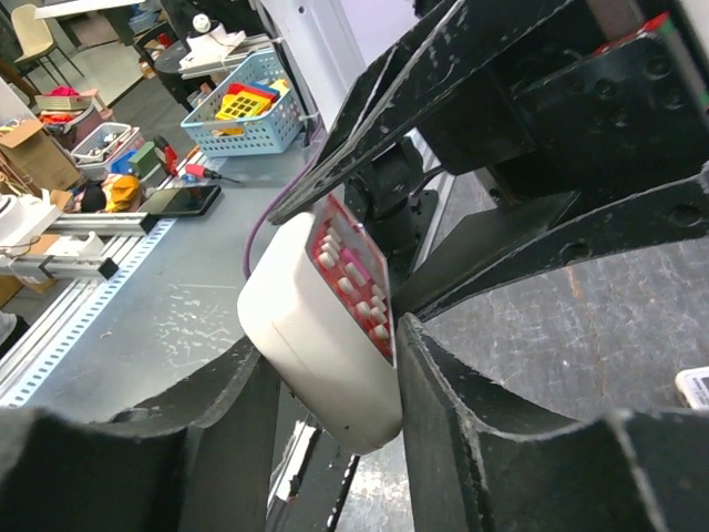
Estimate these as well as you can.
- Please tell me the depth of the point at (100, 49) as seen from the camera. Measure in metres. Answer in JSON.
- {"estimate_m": 4.966}
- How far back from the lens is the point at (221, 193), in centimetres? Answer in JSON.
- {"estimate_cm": 84.1}
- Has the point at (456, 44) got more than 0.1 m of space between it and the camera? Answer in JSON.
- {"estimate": true}
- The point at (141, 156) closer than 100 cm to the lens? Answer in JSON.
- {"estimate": false}
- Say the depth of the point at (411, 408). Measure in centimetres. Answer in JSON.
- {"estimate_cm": 10.5}
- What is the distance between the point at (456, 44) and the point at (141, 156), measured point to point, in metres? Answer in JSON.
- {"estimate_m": 2.768}
